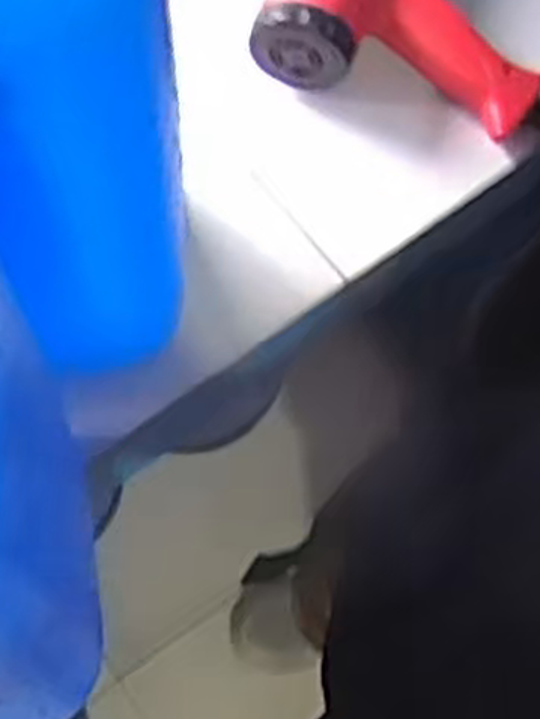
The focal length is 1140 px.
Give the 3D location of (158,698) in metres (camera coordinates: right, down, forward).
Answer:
(-0.150, 0.446, 1.554)

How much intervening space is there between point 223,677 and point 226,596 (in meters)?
0.105

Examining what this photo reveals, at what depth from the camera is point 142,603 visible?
1.578 metres

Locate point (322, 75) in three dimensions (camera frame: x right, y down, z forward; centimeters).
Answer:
(3.6, -19.3, 76.7)

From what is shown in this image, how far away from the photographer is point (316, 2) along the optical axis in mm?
736

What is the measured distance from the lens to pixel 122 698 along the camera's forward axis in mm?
1535

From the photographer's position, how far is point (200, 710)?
1.568m

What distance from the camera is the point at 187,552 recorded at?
5.295 ft

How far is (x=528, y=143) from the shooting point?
0.764 m

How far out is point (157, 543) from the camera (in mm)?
1602

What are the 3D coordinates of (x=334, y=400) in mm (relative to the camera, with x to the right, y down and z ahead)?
(65, 41, 1187)

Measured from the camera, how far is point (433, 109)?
2.591ft

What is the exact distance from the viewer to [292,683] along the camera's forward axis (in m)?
1.596
